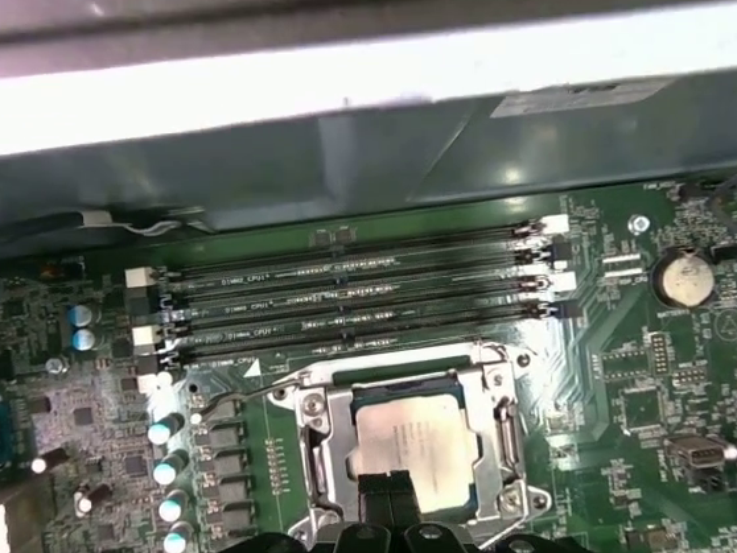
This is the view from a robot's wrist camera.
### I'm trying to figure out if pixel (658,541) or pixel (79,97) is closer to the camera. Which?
The closer one is pixel (79,97).

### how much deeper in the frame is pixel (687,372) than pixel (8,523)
Pixel (687,372) is farther by 4.3cm.

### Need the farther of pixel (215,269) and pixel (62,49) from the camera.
Pixel (215,269) sits farther back.

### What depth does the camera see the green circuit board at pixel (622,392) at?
Somewhere near 20.5cm.

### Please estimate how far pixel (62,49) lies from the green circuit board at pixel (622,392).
Around 21.3cm, point to point.

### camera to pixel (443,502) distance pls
The camera is 19.2cm from pixel (443,502).

